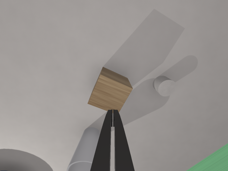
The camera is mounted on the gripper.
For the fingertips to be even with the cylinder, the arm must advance 0.082 metres.
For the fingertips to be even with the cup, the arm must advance 0.029 metres.
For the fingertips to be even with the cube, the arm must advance 0.049 metres.
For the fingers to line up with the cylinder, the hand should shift 0.103 metres right.
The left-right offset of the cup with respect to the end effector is 0.056 metres left.
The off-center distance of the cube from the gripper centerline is 0.004 metres left.
